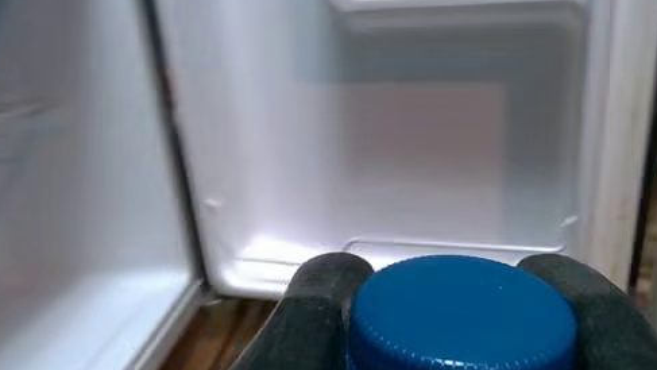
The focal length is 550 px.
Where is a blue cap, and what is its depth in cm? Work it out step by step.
Pixel: (462, 354)
Endpoints: (348, 344), (571, 364)
Apparent size = √((571 − 348)² + (364 − 344)²) = 224 px
True size ≈ 2.7 cm
Depth = focal length × true size / apparent size = 550 × 2.7 / 224 = 6.6 cm
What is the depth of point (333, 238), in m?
0.547
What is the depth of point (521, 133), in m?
0.470
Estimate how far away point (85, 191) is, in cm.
49.5
